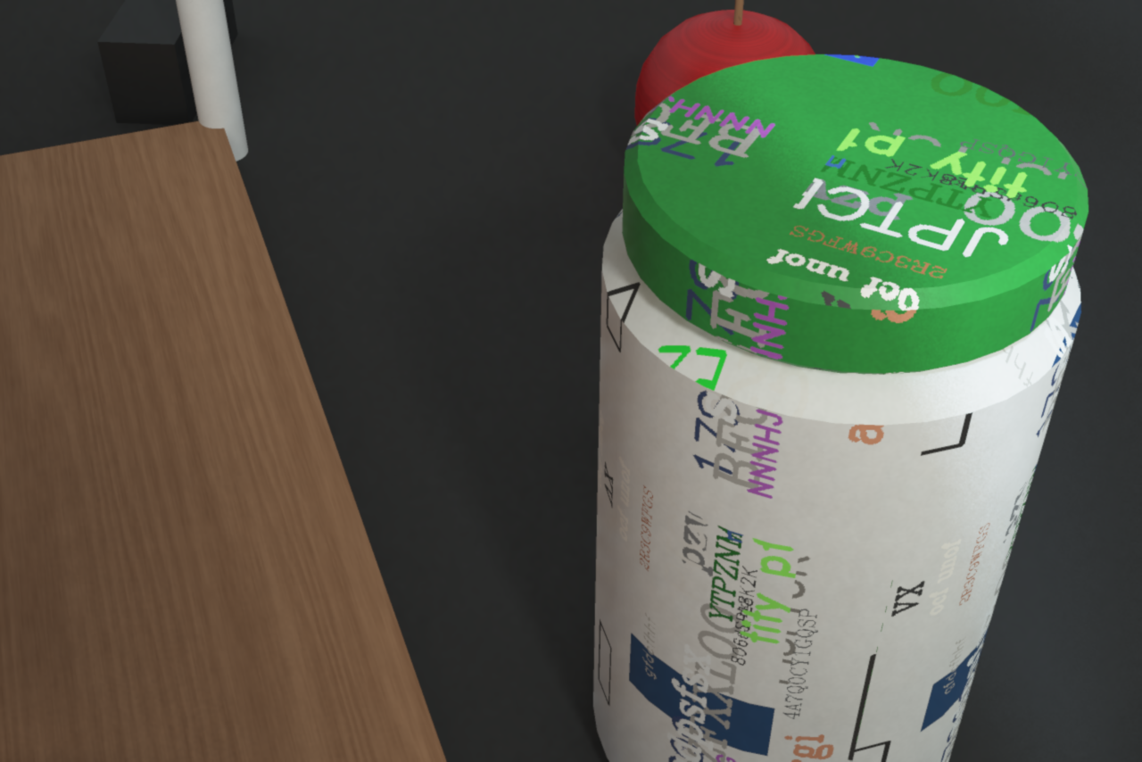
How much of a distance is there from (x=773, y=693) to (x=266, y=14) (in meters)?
0.399

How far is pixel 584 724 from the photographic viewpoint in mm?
307

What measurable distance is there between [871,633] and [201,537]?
0.544 feet

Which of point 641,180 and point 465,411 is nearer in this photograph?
point 641,180

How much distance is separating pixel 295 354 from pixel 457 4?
23.2cm

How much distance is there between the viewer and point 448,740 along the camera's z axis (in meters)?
0.304

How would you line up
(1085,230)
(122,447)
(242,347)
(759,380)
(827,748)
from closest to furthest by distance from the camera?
(759,380), (827,748), (122,447), (242,347), (1085,230)

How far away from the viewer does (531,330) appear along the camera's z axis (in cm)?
40.9

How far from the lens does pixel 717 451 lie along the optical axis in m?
0.214

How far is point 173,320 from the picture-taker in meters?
0.391

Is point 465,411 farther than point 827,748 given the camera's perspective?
Yes

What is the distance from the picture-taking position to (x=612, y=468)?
0.243m

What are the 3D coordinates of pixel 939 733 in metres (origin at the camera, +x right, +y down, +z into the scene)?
(0.068, 0.065, 0.266)

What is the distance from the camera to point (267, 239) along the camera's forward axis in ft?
1.453

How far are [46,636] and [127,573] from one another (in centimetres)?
2.2

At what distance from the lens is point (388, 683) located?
0.299m

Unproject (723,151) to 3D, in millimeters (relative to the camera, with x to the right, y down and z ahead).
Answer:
(23, -35, 219)
